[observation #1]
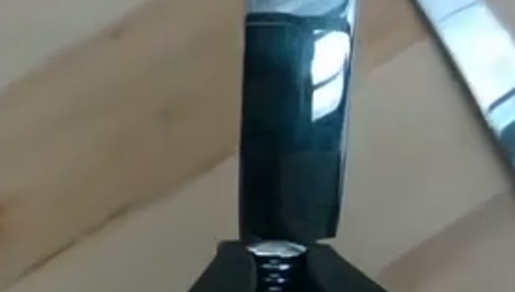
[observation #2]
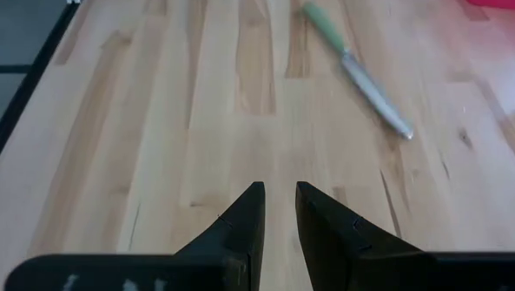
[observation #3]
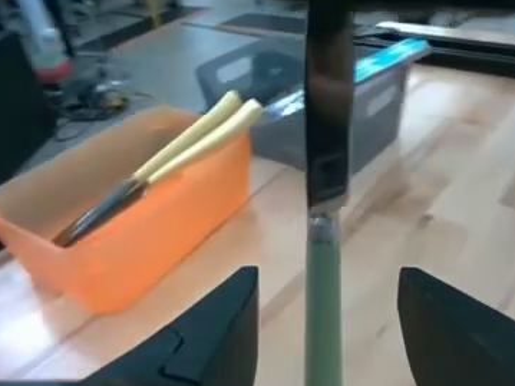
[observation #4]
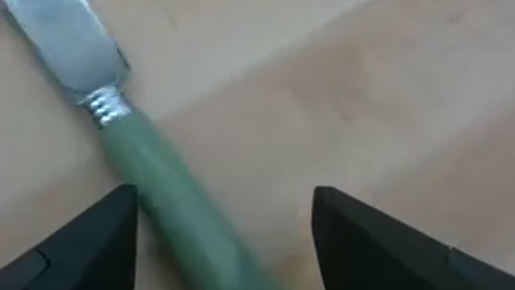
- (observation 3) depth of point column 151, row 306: 32.8 centimeters.
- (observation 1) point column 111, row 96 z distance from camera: 14.6 centimeters.
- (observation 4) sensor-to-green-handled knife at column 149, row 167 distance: 11.3 centimeters.
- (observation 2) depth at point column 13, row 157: 27.5 centimeters.
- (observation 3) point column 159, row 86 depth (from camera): 332.5 centimeters.
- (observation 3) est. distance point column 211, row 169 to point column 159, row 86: 311.8 centimeters.
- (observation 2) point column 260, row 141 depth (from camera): 26.8 centimeters.
